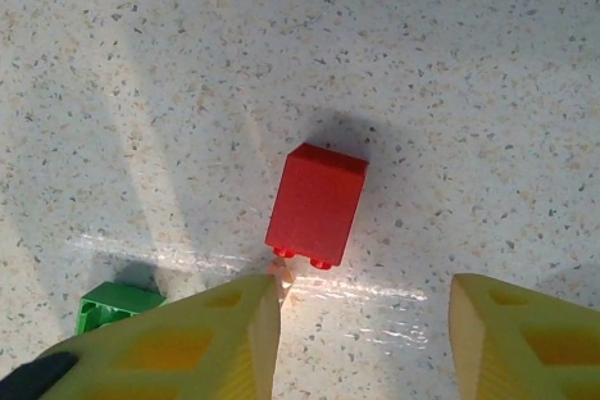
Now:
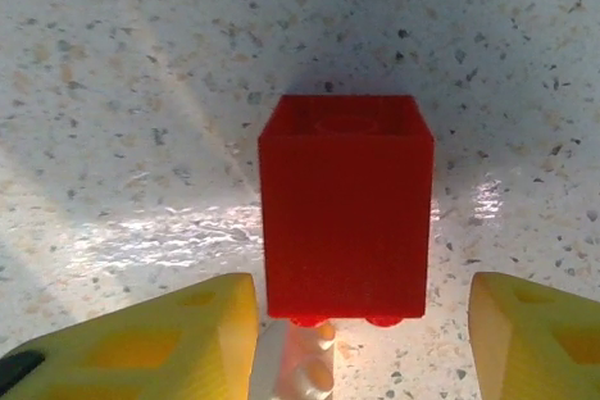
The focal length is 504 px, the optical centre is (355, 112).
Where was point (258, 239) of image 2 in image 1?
[269, 213]
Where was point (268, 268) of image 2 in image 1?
[273, 217]
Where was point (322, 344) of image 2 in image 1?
[283, 283]
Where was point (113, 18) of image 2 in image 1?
[233, 81]
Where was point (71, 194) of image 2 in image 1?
[178, 163]
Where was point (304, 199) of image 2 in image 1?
[299, 188]
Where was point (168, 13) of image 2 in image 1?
[260, 86]
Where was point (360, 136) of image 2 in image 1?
[333, 166]
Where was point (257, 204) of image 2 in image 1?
[272, 196]
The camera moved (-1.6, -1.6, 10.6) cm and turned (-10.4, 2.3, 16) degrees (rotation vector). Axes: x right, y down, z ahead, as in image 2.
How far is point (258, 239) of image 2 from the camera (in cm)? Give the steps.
Same point in image 1: (269, 213)
Lens distortion: small
Without the rotation = (269, 213) rotated by (10.4, -2.3, -16) degrees = (269, 144)
Shift in y = 144 - 239 = -95 px
Pixels from centre = 144 - 112 = 32 px
Depth = (focal length · move down - pixels from centre · move ahead) / shift = (504 · (-1.6) - 32 · 10.6) / (-95) = (-806.4 - 339.2) / (-95) = -1145.6 / (-95) = 12.1 cm
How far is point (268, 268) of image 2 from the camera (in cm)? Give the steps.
Same point in image 1: (273, 217)
Lens distortion: small
Without the rotation = (273, 217) rotated by (10.4, -2.3, -16) degrees = (274, 146)
Shift in y = 146 - 268 = -122 px
Pixels from centre = 146 - 112 = 34 px
Depth = (focal length · move down - pixels from centre · move ahead) / shift = (504 · (-1.6) - 34 · 10.6) / (-122) = (-806.4 - 360.4) / (-122) = -1166.8 / (-122) = 9.6 cm
